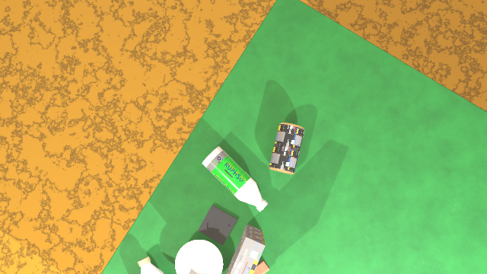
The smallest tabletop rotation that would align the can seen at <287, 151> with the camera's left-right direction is 76 deg.
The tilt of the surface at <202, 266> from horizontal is 0 deg.
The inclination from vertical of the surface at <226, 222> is 88 deg.
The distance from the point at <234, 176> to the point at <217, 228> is 0.152 metres.
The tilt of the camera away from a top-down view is 6 deg.
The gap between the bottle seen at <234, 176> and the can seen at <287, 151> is 0.049 metres.
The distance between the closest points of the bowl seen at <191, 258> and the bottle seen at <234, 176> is 0.126 metres.
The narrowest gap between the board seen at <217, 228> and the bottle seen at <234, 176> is 0.049 metres.
